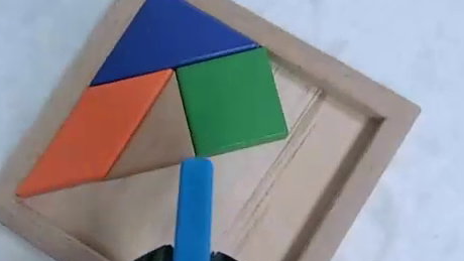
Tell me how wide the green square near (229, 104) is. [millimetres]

Best guess: 37 mm.

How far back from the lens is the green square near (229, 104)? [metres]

It's about 0.18 m away.

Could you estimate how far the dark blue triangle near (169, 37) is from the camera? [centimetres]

Roughly 18 cm from the viewpoint.

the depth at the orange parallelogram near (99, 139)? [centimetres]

Looks like 18 cm.

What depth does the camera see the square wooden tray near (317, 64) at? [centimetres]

That's 18 cm.

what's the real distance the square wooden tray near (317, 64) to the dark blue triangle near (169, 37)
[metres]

0.06 m or so.

